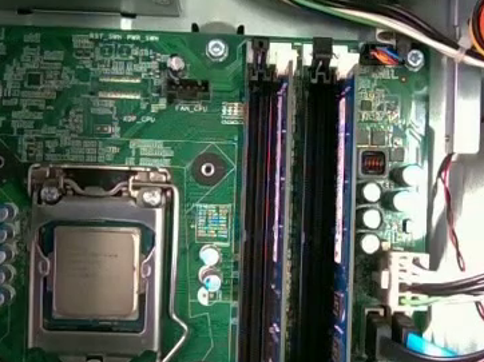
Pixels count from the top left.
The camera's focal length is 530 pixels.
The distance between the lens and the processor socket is 18.4 cm.
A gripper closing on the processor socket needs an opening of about 3.0 cm.
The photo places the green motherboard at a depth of 19.1 cm.
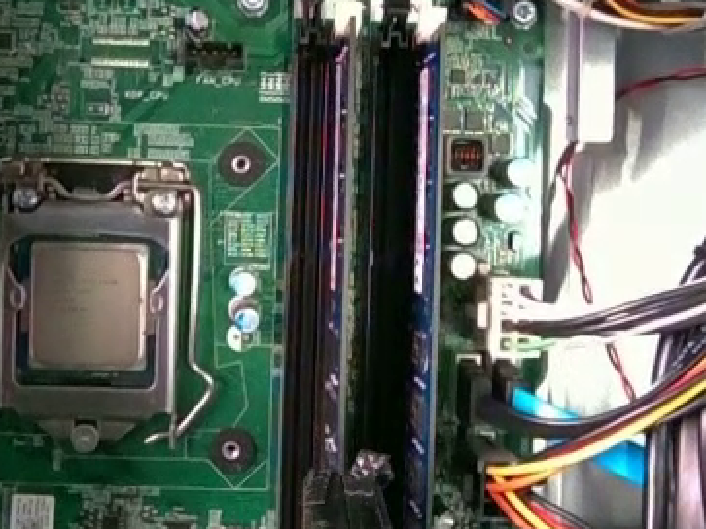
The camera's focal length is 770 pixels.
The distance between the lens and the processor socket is 19.6 cm.
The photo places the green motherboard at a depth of 20.3 cm.
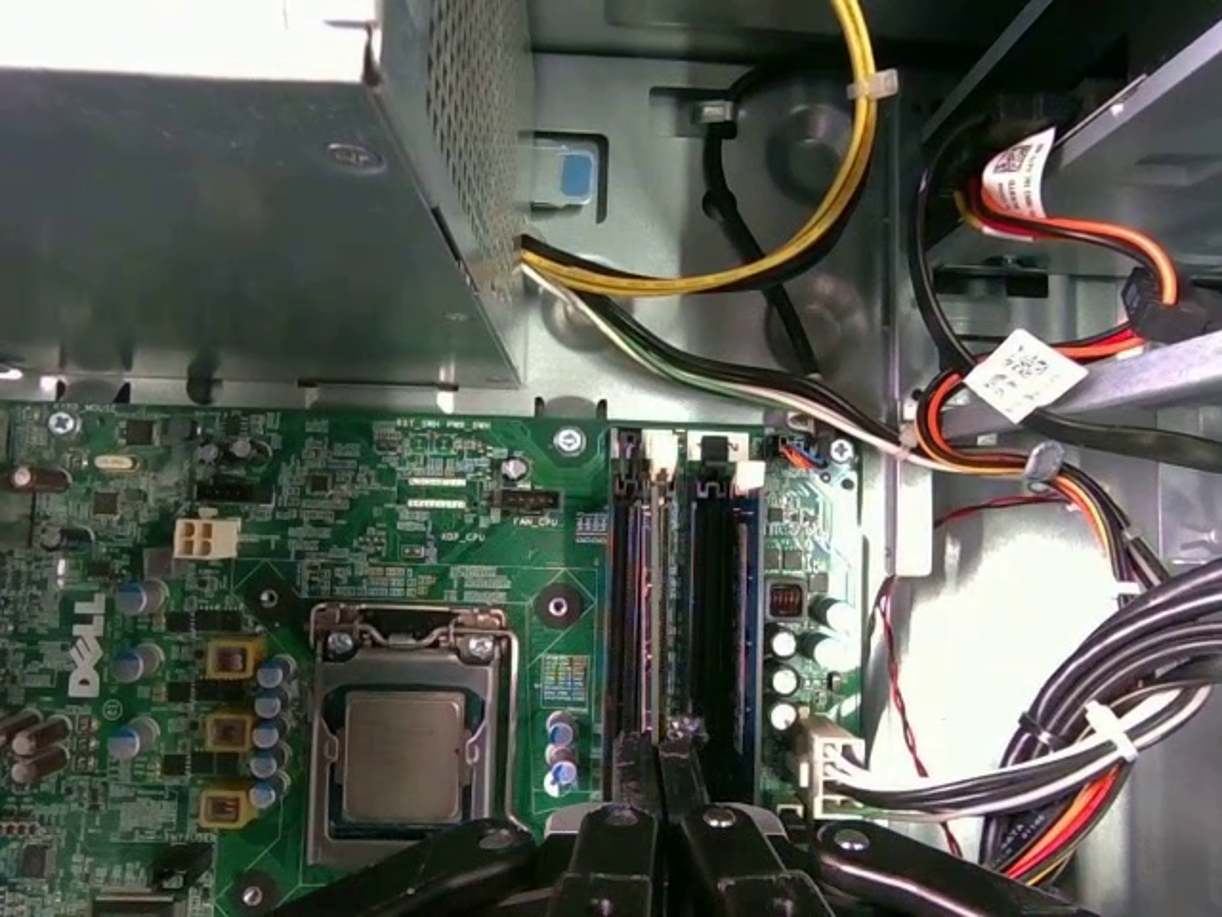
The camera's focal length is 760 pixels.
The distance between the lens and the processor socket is 18.9 cm.
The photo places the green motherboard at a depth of 19.9 cm.
